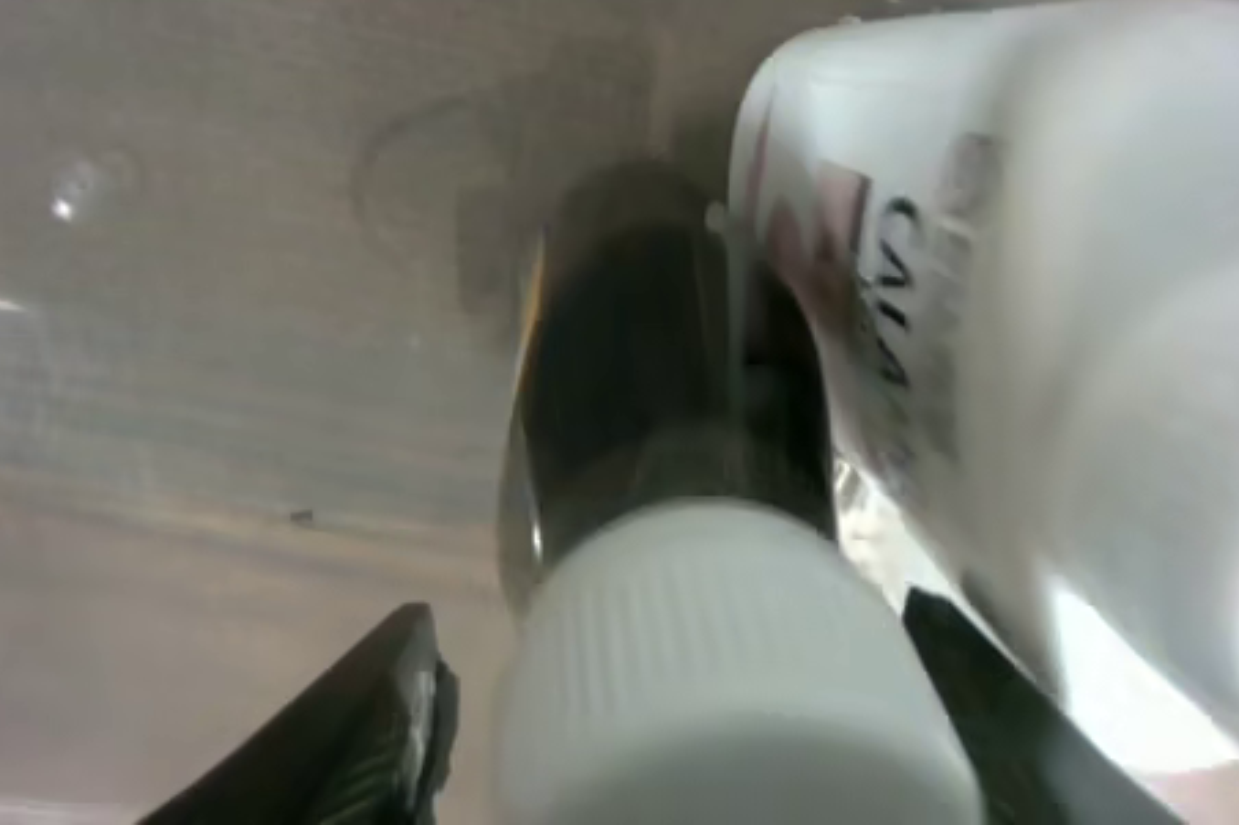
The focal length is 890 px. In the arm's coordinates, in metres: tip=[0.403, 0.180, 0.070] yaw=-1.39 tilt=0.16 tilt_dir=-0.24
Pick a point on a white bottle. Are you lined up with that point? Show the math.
White bottle: pixel (1081, 275)
Spot straight below the gripper: (608, 402)
Offset right in the picture ≈ 0.038 m
Offset up in the picture ≈ 0.043 m
Picture right, in the arm's axes = (cos(yaw), sin(yaw)) = (cos(-1.39), sin(-1.39)) = (0.180, -0.984)
Picture up, in the arm's axes = (-sin(yaw), cos(yaw)) = (0.984, 0.180)
Move = offset right × picture right + offset up × picture up = 0.038 × (0.180, -0.984) + 0.043 × (0.984, 0.180) = (0.049, -0.030) m
Goal = tip + move = (0.403, 0.180) + (0.049, -0.030) = (0.452, 0.150) m
Length of the move = √(0.049² + (-0.030)²) = 0.057 m
Lined up (within 0.02 m)? 0.057 ≥ 0.02, so no
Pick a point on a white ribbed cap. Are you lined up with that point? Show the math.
White ribbed cap: pixel (708, 659)
Spot straight below the gripper: (608, 402)
Offset right in the picture ≈ 0.004 m
Offset up in the picture ≈ 0.021 m (as if seen from straight overhead; perspective puts the point's pixel below the landing spot)
Picture right, in the arm's axes = (cos(yaw), sin(yaw)) = (cos(-1.39), sin(-1.39)) = (0.180, -0.984)
Picture up, in the arm's axes = (-sin(yaw), cos(yaw)) = (0.984, 0.180)
Move = offset right × picture right + offset up × picture up = 0.004 × (0.180, -0.984) + 0.021 × (0.984, 0.180) = (0.021, 0.000) m
Goal = tip + move = (0.403, 0.180) + (0.021, 0.000) = (0.424, 0.180) m
Length of the move = √(0.021² + 0.000²) = 0.021 m
Lined up (within 0.02 m)? 0.021 ≥ 0.02, so no
